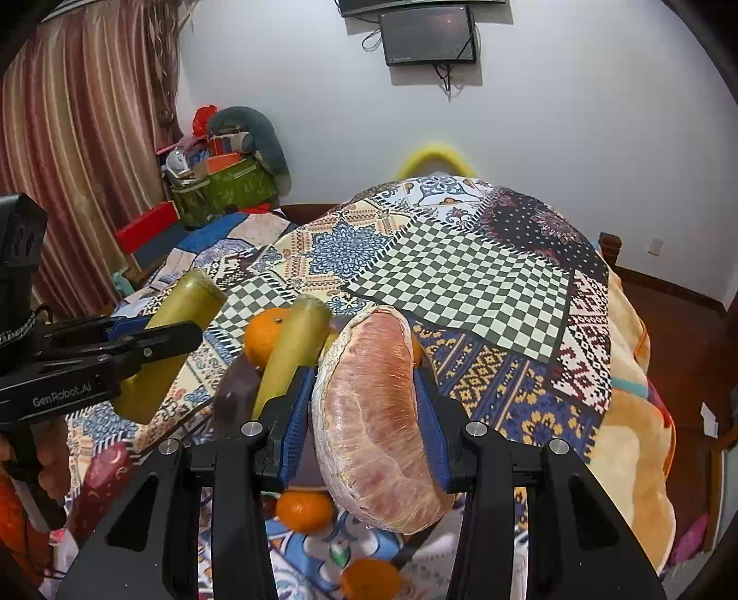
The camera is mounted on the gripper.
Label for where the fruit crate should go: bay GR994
**Question:** Distance from the red box at pixel (x=147, y=229) to the peeled pink pomelo wedge at pixel (x=373, y=416) in m? No need to be exact. Leave out the unit.
**Answer:** 1.18

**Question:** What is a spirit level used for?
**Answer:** A spirit level is used to check whether a surface is perfectly horizontal or vertical.

**Question:** Along the viewing direction, how far away is the red box at pixel (x=147, y=229) in m? No need to be exact. Leave out the unit.
**Answer:** 0.86

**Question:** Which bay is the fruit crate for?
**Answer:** The fruit crate should go to bay GR994.

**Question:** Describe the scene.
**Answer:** A black gripper with blue pads holds a large peeled citrus segment above a patchwork-patterned cloth with orange fruits on it. Another gripper on the left holds a yellow-green cylindrical object. Behind them are a white wall, a wall-mounted screen and striped curtains.

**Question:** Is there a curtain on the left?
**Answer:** Yes, a striped curtain hangs on the left.

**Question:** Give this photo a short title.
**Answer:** Gripper Holding a Citrus Segment

